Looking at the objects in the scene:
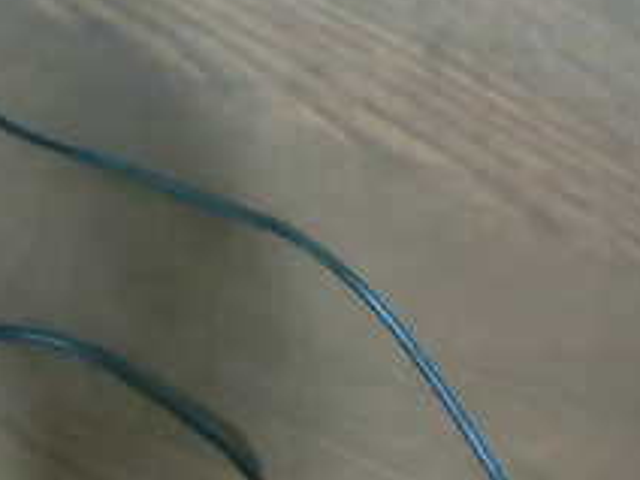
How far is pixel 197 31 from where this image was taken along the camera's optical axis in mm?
441

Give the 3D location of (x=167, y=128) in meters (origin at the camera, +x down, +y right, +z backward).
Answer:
(-0.048, -0.066, -0.417)

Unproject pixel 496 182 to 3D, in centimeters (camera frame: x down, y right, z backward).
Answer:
(-2.7, 8.1, -46.9)

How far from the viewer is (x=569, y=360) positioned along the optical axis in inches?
17.53

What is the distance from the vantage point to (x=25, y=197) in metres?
0.383

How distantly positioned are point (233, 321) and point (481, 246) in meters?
0.125

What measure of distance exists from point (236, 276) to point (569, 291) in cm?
15.8

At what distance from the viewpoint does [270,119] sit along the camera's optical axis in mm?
438

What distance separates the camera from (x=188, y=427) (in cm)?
37.3

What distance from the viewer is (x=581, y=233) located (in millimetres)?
474

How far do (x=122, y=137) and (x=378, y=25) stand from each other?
145mm

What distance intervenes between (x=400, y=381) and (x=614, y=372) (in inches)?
4.17

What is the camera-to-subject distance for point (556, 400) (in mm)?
436

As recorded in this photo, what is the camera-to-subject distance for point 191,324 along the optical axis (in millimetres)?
389

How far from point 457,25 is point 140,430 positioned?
259 mm

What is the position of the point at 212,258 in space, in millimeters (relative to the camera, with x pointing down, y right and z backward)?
(8, -45, -403)

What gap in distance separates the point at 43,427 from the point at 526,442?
0.201 metres

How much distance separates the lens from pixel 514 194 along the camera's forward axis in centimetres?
47.0
